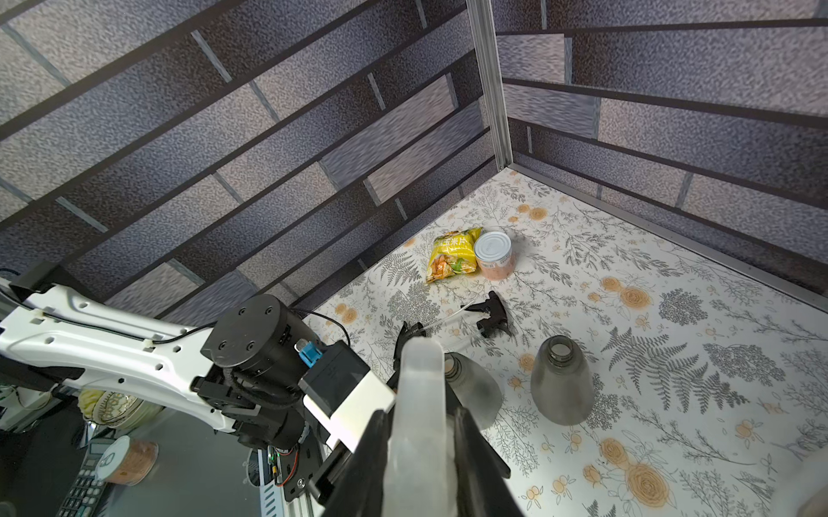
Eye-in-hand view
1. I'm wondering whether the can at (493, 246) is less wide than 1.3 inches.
no
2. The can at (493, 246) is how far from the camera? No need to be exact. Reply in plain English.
23 inches from the camera.
